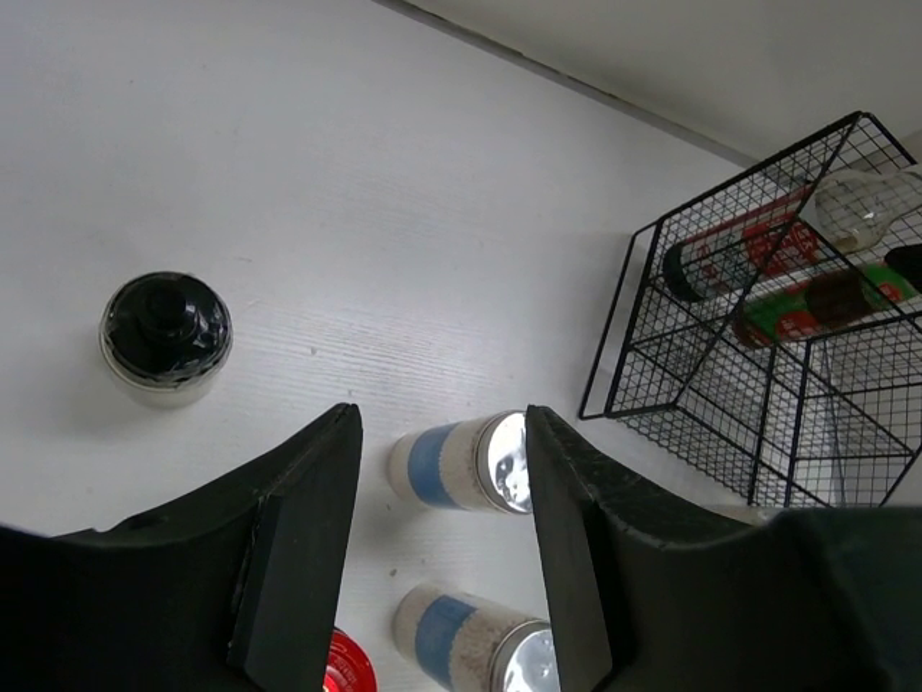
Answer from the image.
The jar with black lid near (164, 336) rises 12.0 centimeters from the table.
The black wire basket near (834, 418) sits 69.4 centimeters from the camera.
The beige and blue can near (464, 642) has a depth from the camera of 32.0 centimeters.
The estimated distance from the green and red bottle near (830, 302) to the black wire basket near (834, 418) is 27.7 centimeters.
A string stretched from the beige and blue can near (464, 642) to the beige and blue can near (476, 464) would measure 10.4 centimeters.
